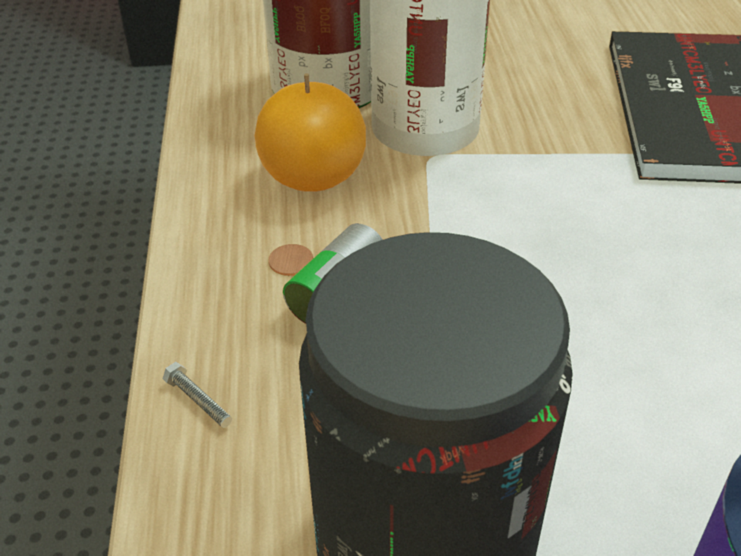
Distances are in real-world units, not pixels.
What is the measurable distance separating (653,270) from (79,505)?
48.32 inches

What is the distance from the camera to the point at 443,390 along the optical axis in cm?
23.1

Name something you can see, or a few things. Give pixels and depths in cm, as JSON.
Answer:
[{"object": "bolt", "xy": [195, 393], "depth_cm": 37.8}, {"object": "jar", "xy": [433, 398], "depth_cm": 22.9}]

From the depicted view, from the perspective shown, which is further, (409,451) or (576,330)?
(576,330)

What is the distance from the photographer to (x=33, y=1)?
9.140 feet

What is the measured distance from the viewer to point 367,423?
9.29 inches

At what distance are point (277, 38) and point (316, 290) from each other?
303 mm

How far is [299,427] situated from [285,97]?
180 millimetres

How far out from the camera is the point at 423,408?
0.743ft

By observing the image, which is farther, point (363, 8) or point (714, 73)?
point (714, 73)

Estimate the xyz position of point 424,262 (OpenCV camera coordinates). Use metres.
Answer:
(0.016, -0.004, 0.267)

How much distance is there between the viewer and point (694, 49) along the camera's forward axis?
58.0cm

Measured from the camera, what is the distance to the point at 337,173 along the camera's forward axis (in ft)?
1.54

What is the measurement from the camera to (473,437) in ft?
0.76

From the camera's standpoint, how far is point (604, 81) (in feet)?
1.89

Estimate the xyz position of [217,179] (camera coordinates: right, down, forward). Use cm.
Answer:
(-8.6, -5.5, 50.2)

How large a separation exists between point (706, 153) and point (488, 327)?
0.30 meters

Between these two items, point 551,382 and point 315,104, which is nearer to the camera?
point 551,382
